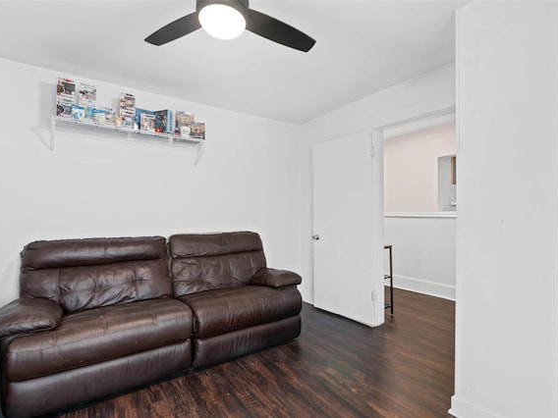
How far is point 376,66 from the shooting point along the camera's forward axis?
2.43 m

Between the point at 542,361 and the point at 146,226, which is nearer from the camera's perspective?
the point at 542,361

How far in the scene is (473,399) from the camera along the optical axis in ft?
5.32

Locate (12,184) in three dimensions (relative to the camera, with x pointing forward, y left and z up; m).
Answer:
(2.38, 2.11, 0.19)

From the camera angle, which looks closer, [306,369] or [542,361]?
[542,361]

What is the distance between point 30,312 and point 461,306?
2514 millimetres

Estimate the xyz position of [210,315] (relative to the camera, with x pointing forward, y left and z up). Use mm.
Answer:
(2206, 505, -792)

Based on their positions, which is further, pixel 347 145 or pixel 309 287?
pixel 309 287

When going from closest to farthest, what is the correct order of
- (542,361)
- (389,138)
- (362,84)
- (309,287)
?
1. (542,361)
2. (362,84)
3. (309,287)
4. (389,138)

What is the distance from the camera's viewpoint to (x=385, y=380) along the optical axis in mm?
2038

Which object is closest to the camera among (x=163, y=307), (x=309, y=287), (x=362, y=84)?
(x=163, y=307)

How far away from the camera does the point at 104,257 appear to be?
2436mm

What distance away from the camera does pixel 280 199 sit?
3932 mm

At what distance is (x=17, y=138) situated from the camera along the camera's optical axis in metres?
2.40

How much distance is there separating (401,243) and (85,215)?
403 centimetres

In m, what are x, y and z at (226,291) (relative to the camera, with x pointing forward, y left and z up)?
(2.60, 0.46, -0.73)

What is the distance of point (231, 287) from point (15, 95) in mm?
2380

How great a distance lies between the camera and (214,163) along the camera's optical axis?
134 inches

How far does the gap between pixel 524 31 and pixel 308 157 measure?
265cm

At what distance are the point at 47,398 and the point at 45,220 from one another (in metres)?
1.42

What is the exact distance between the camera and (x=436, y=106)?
2.47m

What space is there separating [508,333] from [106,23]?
116 inches

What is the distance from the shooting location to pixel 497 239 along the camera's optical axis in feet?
5.07
